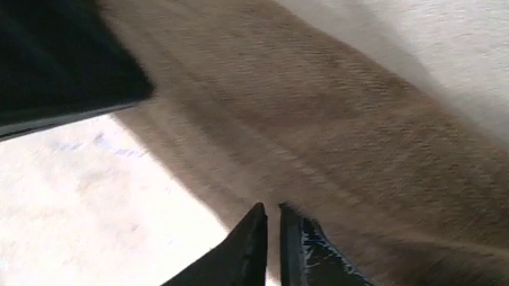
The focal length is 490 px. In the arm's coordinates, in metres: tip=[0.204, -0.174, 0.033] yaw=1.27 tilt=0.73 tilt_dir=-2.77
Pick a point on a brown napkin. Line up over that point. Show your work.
Brown napkin: pixel (277, 122)
Where the gripper would land: (321, 185)
Gap right in the image: about -0.011 m
Gap up in the image: about 0.025 m
Image right, in the arm's axes = (cos(yaw), sin(yaw)) = (cos(1.27), sin(1.27)) = (0.296, 0.955)
Image up, in the arm's axes = (-sin(yaw), cos(yaw)) = (-0.955, 0.296)
Move = gap right * image right + gap up * image up = -0.011 * (0.296, 0.955) + 0.025 * (-0.955, 0.296) = (-0.027, -0.003) m
New position = tip + move = (0.204, -0.174) + (-0.027, -0.003) = (0.177, -0.177) m
Distance to move = sqrt((-0.027)^2 + (-0.003)^2) = 0.027 m
Lined up before the move (within 0.02 m)? 0.027 >= 0.02, so no
